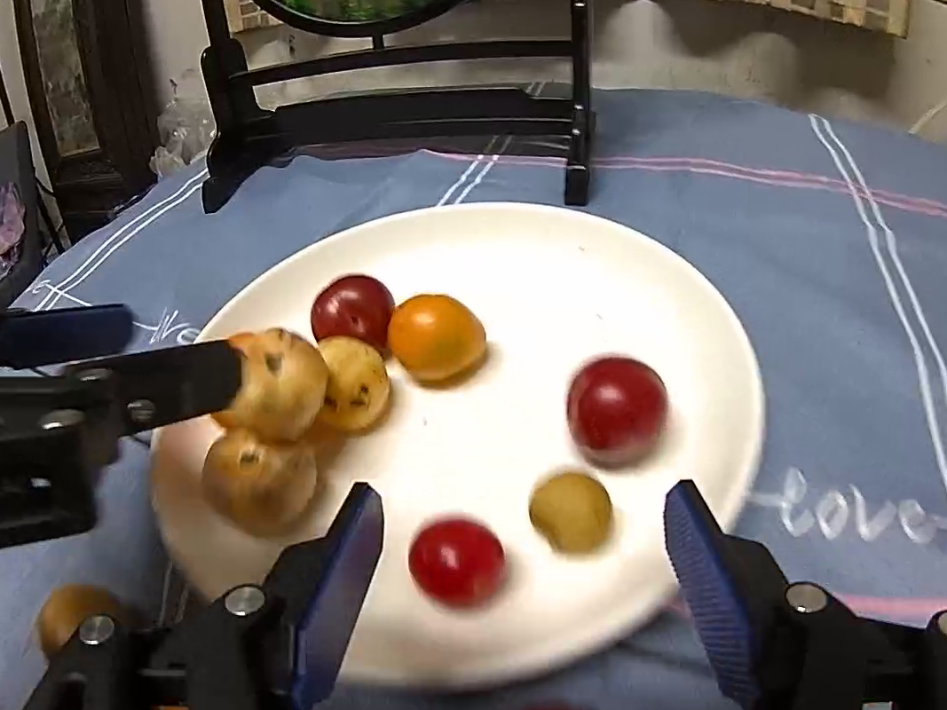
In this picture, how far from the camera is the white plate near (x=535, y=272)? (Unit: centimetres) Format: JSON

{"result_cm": 28.9}

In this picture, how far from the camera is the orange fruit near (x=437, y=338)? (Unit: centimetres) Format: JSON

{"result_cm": 22.8}

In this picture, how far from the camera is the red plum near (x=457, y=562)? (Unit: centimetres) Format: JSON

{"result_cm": 15.2}

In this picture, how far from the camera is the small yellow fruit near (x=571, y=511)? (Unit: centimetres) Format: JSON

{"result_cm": 16.7}

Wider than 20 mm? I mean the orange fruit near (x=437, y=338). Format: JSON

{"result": true}

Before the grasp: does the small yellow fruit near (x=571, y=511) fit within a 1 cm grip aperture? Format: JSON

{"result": false}

